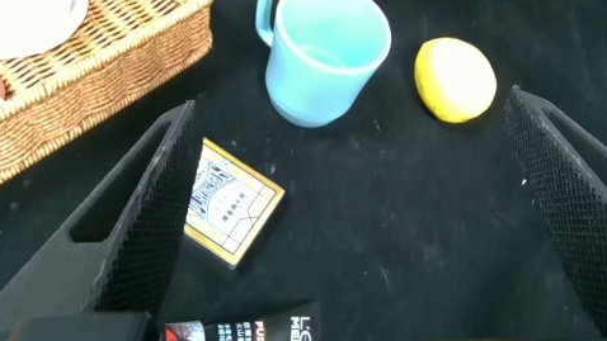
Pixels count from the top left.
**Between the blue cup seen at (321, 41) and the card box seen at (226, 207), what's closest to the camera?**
card box

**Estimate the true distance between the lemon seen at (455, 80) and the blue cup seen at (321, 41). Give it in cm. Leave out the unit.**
11.7

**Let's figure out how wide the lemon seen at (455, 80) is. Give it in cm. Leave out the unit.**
6.6

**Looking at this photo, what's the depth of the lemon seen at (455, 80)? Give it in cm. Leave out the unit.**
34.5

